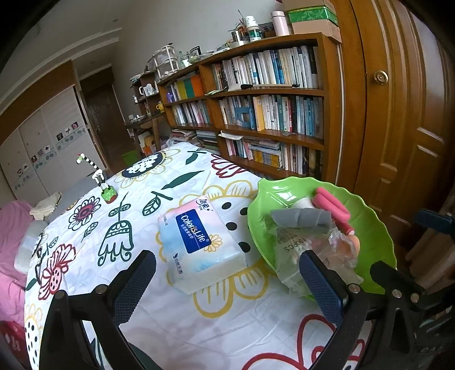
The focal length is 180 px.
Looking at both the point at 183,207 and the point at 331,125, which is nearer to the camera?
the point at 183,207

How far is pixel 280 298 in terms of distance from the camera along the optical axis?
183 millimetres

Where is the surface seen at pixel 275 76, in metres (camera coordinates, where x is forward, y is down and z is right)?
(0.701, -0.628, 0.236)

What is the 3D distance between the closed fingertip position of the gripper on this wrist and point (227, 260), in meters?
0.069

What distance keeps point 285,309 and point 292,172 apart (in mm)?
946

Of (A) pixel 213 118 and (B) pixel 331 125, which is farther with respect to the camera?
(A) pixel 213 118

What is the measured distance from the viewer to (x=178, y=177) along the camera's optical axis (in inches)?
16.98

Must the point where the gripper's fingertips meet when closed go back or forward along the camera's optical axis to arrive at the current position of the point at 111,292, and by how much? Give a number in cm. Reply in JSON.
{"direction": "back", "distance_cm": 7.0}

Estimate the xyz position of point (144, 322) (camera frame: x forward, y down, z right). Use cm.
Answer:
(17.4, 16.5, -11.4)

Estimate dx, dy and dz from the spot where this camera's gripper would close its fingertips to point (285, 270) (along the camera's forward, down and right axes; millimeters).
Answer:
(30, 36, 58)

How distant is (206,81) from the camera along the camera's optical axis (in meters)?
0.967

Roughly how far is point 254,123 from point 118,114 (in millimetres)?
4958

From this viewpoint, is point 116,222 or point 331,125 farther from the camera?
point 331,125

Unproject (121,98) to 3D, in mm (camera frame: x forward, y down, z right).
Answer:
(3398, -2704, -2838)

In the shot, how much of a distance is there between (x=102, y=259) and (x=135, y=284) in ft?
0.920

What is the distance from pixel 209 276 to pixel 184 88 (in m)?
1.596

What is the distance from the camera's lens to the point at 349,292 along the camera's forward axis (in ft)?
0.198

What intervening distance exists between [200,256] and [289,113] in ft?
2.837

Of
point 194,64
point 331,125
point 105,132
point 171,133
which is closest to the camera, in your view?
point 331,125

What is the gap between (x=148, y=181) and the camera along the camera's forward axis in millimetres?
450

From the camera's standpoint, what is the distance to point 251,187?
1.144 ft

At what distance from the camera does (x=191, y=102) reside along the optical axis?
1323mm

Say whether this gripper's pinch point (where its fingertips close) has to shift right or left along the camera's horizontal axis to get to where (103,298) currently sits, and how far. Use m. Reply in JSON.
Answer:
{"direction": "left", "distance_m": 0.056}

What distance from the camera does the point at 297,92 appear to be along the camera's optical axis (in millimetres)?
618

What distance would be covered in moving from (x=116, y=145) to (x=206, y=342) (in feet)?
16.391

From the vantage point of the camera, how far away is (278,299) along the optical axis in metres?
0.182

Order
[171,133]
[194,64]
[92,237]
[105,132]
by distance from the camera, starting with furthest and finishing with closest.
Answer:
[105,132]
[171,133]
[194,64]
[92,237]
